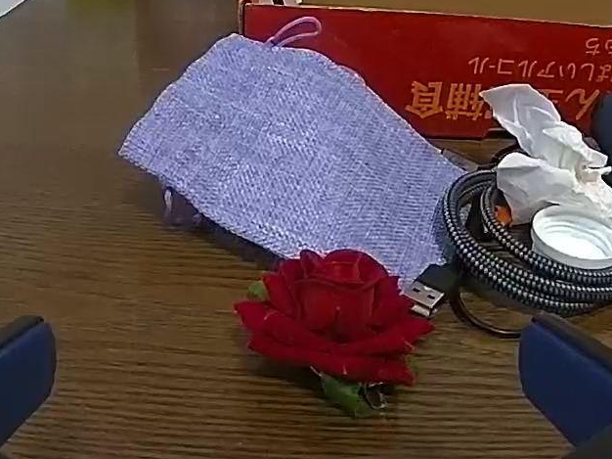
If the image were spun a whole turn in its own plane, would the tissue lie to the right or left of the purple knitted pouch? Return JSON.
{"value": "right"}
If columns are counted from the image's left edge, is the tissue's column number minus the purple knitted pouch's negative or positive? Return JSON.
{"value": "positive"}
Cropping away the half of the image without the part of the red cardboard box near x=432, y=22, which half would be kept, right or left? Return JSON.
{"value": "right"}
